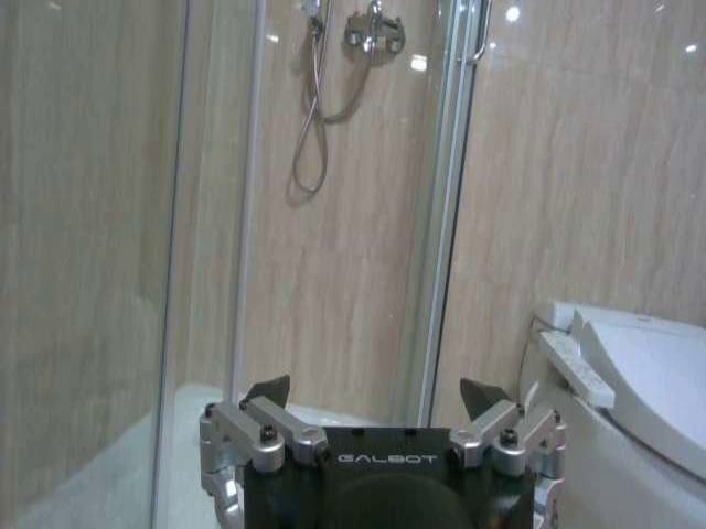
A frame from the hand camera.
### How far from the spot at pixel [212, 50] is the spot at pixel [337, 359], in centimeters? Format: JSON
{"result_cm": 92.1}

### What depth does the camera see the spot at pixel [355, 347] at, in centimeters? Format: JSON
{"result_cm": 125.7}

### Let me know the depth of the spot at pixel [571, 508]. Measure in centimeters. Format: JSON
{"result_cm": 95.9}

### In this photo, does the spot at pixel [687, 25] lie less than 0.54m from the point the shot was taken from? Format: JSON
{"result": false}

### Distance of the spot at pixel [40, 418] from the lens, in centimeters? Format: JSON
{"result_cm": 52.0}

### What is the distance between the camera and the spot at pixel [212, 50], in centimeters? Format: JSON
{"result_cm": 47.2}

